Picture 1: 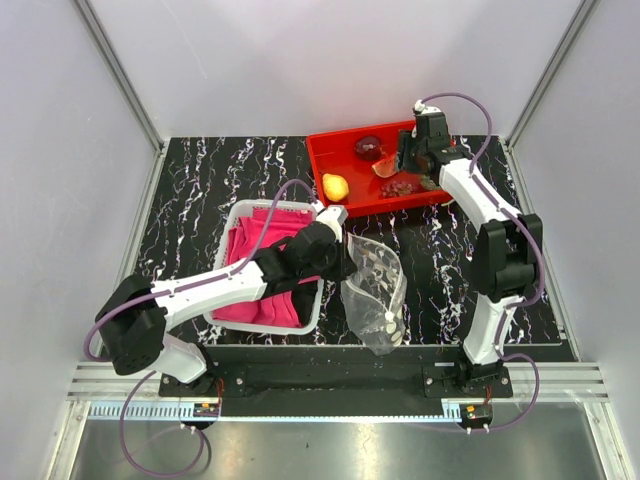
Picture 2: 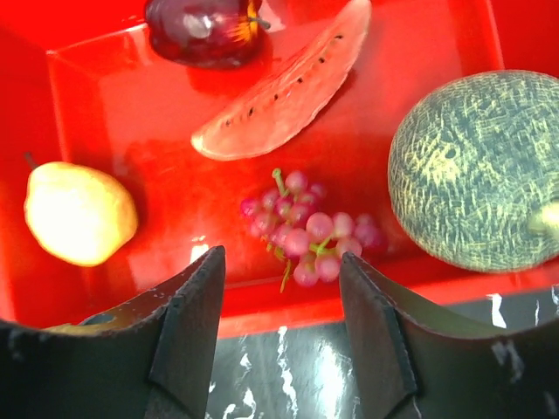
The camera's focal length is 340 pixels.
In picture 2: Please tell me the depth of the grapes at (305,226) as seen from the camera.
About 24.6 cm
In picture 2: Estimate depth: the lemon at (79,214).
About 25.9 cm
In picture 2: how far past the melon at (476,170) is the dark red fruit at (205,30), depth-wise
About 7.8 cm
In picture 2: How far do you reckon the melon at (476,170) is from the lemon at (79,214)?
About 26.8 cm
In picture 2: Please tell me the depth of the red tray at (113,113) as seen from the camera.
About 32.1 cm
